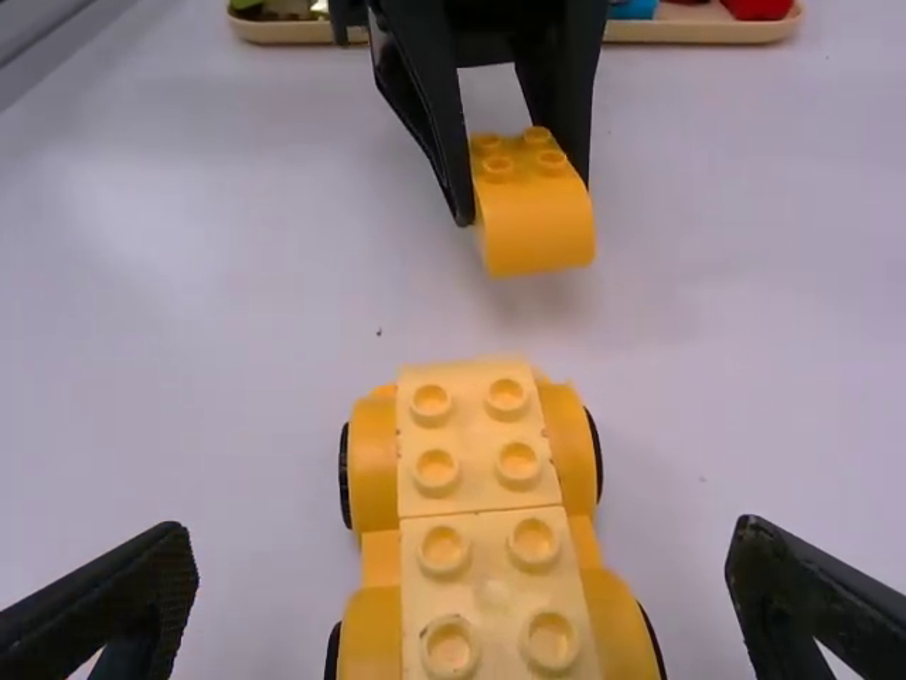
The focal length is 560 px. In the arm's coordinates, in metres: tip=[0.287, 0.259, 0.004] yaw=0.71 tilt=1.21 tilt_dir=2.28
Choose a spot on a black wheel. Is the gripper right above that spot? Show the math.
Black wheel: pixel (344, 435)
Where the gripper would land: (458, 560)
Offset right in the picture ≈ -0.027 m
Offset up in the picture ≈ 0.035 m
Picture right, in the arm's axes = (cos(yaw), sin(yaw)) = (cos(0.71), sin(0.71)) = (0.758, 0.652)
Picture up, in the arm's axes = (-sin(yaw), cos(yaw)) = (-0.652, 0.758)
Move = offset right · picture right + offset up · picture up = -0.027 · (0.758, 0.652) + 0.035 · (-0.652, 0.758) = (-0.043, 0.009) m
New position = tip + move = (0.287, 0.259) + (-0.043, 0.009) = (0.244, 0.268) m
Length of the move = √((-0.043)² + 0.009²) = 0.044 m
Lined up (within 0.02 m)? 0.044 ≥ 0.02, so no
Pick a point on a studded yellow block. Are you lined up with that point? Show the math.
Studded yellow block: pixel (532, 201)
Where the gripper would land: (458, 560)
Offset right in the picture ≈ 0.022 m
Offset up in the picture ≈ 0.099 m
Picture right, in the arm's axes = (cos(yaw), sin(yaw)) = (cos(0.71), sin(0.71)) = (0.758, 0.652)
Picture up, in the arm's axes = (-sin(yaw), cos(yaw)) = (-0.652, 0.758)
Move = offset right · picture right + offset up · picture up = 0.022 · (0.758, 0.652) + 0.099 · (-0.652, 0.758) = (-0.048, 0.089) m
New position = tip + move = (0.287, 0.259) + (-0.048, 0.089) = (0.239, 0.348) m
Length of the move = √((-0.048)² + 0.089²) = 0.101 m
Lined up (within 0.02 m)? 0.101 ≥ 0.02, so no
